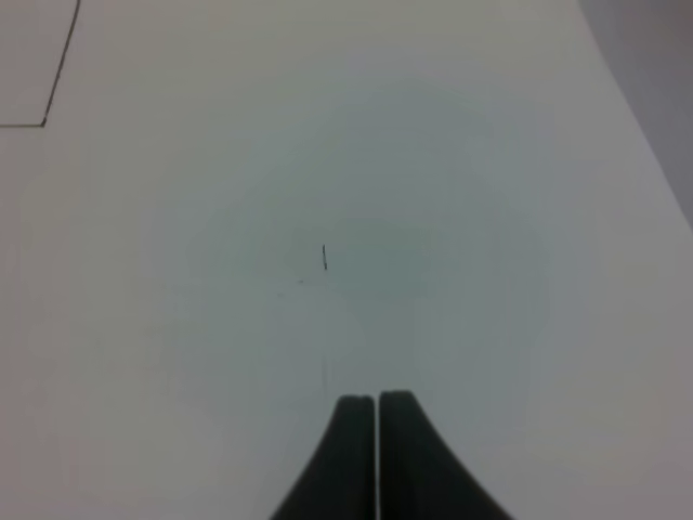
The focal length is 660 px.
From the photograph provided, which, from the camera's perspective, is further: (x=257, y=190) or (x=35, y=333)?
(x=257, y=190)

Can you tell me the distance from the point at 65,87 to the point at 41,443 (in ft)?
0.965

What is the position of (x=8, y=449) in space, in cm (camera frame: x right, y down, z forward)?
(-17.8, 9.8, 34.8)

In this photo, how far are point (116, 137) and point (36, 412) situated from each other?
219 mm

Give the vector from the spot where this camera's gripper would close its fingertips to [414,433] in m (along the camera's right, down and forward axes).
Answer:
(0.007, -0.004, -0.021)

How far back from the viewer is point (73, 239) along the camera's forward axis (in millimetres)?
433

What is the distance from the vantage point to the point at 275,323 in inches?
16.16

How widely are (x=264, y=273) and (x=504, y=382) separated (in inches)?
6.53

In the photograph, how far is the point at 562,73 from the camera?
1.965 feet

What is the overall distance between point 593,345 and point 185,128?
0.332 m

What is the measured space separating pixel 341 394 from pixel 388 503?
28.8 centimetres

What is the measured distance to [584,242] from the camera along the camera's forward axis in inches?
18.80

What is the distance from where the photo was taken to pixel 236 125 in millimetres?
515

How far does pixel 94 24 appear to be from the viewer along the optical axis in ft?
1.882

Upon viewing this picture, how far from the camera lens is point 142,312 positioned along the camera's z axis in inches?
15.98

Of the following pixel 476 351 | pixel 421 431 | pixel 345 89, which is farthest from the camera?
pixel 345 89

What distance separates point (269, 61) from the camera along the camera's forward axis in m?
0.568

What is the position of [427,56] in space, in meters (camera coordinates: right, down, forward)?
(0.070, -0.183, 0.594)

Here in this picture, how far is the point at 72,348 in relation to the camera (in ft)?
1.268

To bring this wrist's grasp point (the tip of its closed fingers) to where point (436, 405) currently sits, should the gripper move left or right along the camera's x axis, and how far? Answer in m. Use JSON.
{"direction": "right", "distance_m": 0.049}

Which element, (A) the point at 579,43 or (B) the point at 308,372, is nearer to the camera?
(B) the point at 308,372

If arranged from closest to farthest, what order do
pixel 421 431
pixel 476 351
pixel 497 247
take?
pixel 421 431 → pixel 476 351 → pixel 497 247

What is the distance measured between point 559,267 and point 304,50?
11.47 inches

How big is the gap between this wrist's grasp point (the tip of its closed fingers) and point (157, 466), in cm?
26.4

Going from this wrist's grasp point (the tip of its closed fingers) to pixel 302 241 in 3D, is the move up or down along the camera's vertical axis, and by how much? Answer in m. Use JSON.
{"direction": "up", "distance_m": 0.043}

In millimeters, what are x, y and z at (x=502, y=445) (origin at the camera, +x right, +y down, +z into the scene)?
(87, 105, 376)

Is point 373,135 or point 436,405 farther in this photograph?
point 373,135
